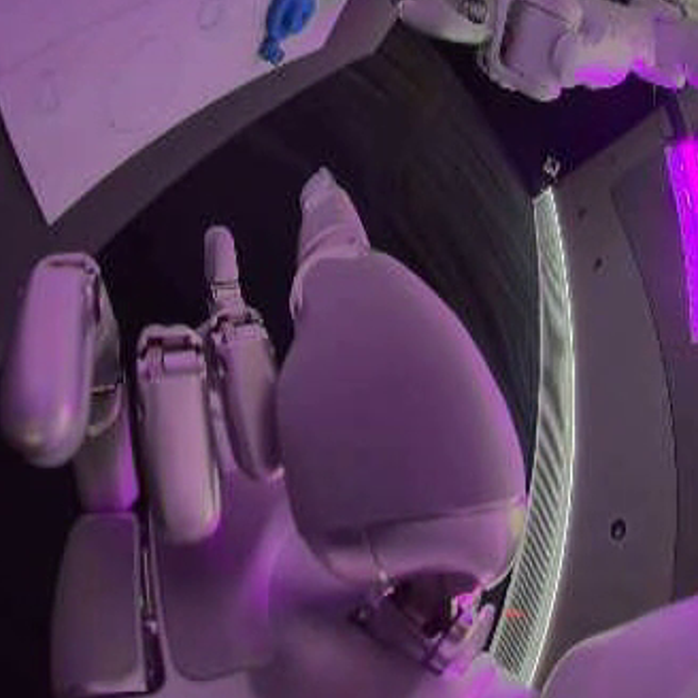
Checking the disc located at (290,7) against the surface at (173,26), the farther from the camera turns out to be the disc located at (290,7).
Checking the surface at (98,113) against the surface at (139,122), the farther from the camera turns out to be the surface at (139,122).
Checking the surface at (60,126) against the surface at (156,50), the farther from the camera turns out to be the surface at (156,50).
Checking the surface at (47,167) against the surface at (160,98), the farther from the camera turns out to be the surface at (160,98).
